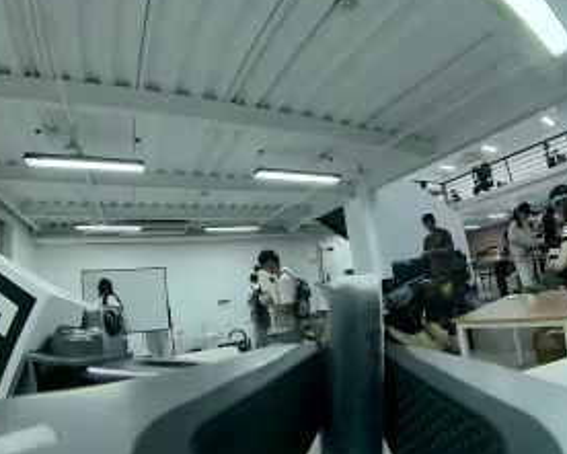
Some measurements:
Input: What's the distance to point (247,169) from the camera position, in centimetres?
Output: 451.1 centimetres
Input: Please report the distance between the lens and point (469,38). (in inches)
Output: 75.5 inches
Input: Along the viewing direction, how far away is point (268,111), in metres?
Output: 2.935 metres
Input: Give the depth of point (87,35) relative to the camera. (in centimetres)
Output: 180.6 centimetres
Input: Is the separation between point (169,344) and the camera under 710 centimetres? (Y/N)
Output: Y
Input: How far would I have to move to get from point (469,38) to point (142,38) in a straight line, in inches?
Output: 97.1 inches
